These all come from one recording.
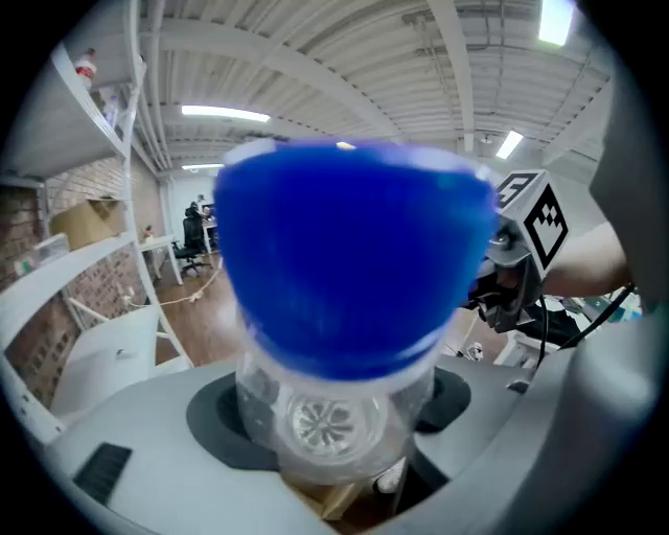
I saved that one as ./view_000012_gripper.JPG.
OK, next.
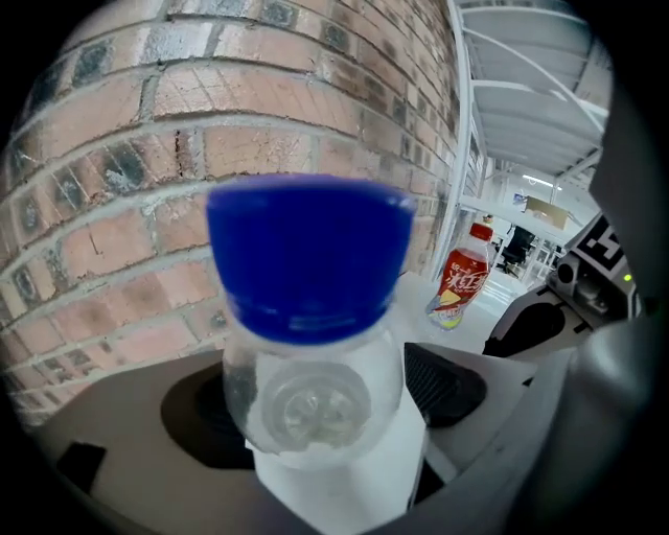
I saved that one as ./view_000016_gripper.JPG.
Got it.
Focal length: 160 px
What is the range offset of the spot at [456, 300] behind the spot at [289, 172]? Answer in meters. Approximately 0.05 m
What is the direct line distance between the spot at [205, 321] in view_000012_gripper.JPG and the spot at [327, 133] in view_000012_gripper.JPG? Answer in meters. Approximately 4.28 m
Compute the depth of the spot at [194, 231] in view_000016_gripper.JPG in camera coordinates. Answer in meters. Approximately 0.12 m
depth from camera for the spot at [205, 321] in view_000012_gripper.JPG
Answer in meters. Approximately 1.27 m
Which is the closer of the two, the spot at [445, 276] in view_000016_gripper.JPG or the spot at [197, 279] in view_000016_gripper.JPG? The spot at [197, 279] in view_000016_gripper.JPG
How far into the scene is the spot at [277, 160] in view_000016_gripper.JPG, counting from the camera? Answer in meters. Approximately 0.14 m
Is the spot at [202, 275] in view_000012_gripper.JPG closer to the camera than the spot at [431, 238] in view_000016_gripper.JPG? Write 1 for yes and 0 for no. 0
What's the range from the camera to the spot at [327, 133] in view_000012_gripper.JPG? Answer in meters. Approximately 3.11 m
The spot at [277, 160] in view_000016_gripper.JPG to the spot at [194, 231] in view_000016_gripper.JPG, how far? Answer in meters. Approximately 0.11 m
